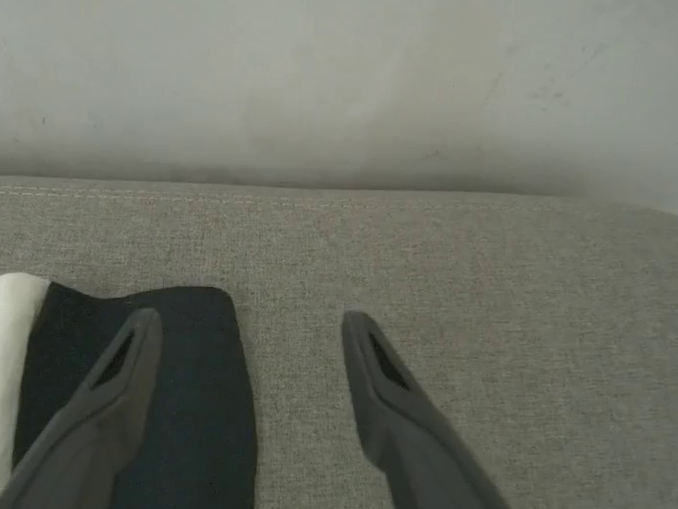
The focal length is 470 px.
> Tell me if the point at column 89, row 480 is farther away than the point at column 8, row 231.
no
> Find the depth of the point at column 627, row 218. Tell me briefly.
337 mm.
> the depth at the point at column 303, row 358? Tell me briefly.
The depth is 220 mm.
> What is the depth value of the point at column 270, row 338? Tell me briefly.
Its depth is about 220 mm.
> Estimate the camera's range to the point at column 84, row 213. Tell me briefly.
The depth is 236 mm.
> Give me the range from the camera to the point at column 132, row 73. Tell me briefly.
I'd say 238 mm.
